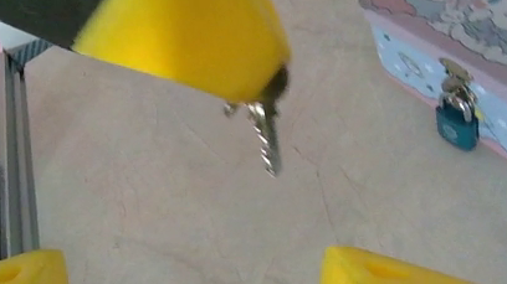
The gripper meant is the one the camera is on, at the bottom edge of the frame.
The Euclidean distance from the gripper fingertips to the padlock is 26.0 cm.
